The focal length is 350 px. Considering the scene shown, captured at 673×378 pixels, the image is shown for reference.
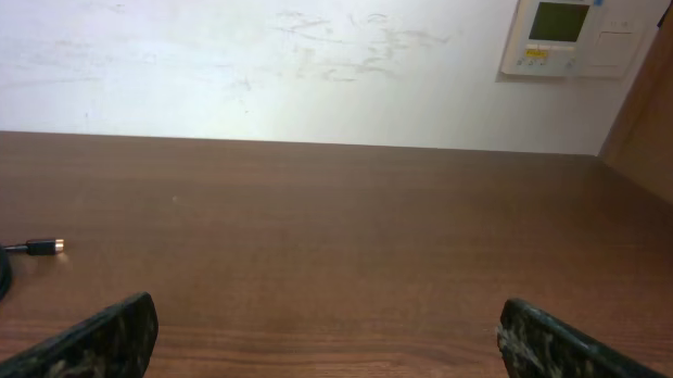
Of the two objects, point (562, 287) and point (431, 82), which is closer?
point (562, 287)

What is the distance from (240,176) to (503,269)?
356mm

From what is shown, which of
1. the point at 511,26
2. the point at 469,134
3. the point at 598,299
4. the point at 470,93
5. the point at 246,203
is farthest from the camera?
the point at 469,134

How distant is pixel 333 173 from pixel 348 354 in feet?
0.996

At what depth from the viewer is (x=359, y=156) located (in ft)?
1.933

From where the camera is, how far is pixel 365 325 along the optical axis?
11.79 inches

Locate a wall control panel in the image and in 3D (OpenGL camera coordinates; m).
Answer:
(561, 34), at (0.348, 0.239, -0.547)

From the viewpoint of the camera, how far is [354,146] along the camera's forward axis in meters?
0.629

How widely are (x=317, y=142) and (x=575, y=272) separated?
0.418 metres

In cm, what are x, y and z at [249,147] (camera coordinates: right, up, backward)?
(-14.8, 7.1, -59.2)

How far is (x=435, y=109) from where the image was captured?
1.991 ft

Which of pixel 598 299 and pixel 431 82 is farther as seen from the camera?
pixel 431 82

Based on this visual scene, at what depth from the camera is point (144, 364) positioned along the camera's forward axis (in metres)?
0.089

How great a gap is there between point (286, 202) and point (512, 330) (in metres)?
0.381

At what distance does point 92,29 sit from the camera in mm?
511

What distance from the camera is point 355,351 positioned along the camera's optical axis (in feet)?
0.910

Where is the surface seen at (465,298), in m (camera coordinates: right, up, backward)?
(0.122, -0.103, -0.334)

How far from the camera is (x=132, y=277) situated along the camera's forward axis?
0.324 meters
